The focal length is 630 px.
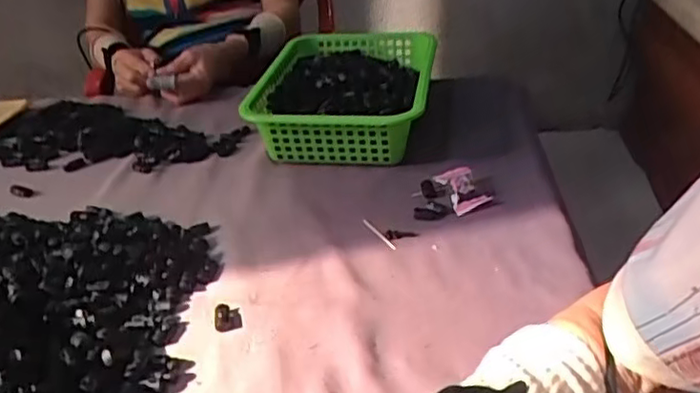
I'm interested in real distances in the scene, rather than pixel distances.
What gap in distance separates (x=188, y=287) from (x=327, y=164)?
0.26 m

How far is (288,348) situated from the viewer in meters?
0.52

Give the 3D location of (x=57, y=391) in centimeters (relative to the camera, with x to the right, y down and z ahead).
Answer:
(-20.7, 13.8, 44.6)

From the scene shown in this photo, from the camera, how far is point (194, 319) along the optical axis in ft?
1.83

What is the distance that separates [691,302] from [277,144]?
0.55 meters

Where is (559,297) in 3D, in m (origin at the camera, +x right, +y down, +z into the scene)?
(0.183, 0.088, 0.552)

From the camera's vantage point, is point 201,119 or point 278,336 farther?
point 201,119

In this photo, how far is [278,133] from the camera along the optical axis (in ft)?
2.43

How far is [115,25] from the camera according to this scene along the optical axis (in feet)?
3.84

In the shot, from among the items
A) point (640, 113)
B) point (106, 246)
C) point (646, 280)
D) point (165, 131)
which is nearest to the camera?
point (646, 280)

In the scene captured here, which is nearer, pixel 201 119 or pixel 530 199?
pixel 530 199

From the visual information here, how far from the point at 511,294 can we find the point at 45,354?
15.12 inches

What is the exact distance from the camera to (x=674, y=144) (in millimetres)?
1559

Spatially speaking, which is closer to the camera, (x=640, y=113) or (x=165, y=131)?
(x=165, y=131)

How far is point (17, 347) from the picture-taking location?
0.46 m

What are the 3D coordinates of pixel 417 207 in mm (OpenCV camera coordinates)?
(72, 12, 676)

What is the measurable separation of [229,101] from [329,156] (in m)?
0.30

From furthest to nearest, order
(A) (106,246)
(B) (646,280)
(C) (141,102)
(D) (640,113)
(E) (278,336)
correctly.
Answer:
(D) (640,113), (C) (141,102), (A) (106,246), (E) (278,336), (B) (646,280)

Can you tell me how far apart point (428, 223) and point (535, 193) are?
0.425 feet

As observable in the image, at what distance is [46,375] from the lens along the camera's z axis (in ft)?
1.49

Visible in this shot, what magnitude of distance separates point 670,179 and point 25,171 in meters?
1.43

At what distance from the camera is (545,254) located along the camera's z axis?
601 millimetres

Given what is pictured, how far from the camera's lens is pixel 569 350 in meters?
0.31
